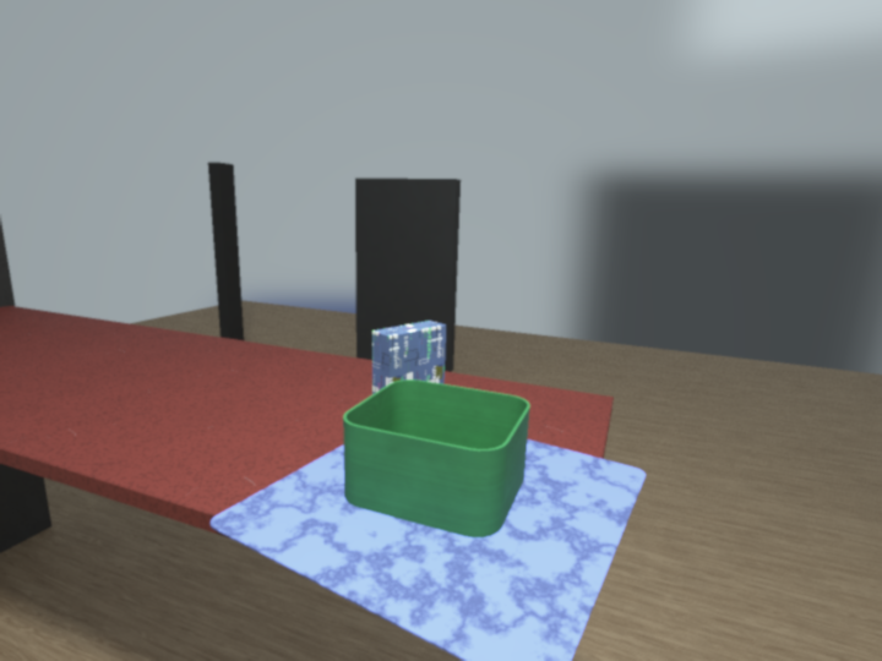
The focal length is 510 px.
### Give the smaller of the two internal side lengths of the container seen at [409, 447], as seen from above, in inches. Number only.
7.0

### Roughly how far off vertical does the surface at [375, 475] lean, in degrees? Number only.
0

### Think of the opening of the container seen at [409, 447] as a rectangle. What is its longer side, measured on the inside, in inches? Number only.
7.9

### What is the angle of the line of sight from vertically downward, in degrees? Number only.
77

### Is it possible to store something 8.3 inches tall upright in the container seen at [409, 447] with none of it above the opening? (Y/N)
N

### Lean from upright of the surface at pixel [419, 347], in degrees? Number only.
0

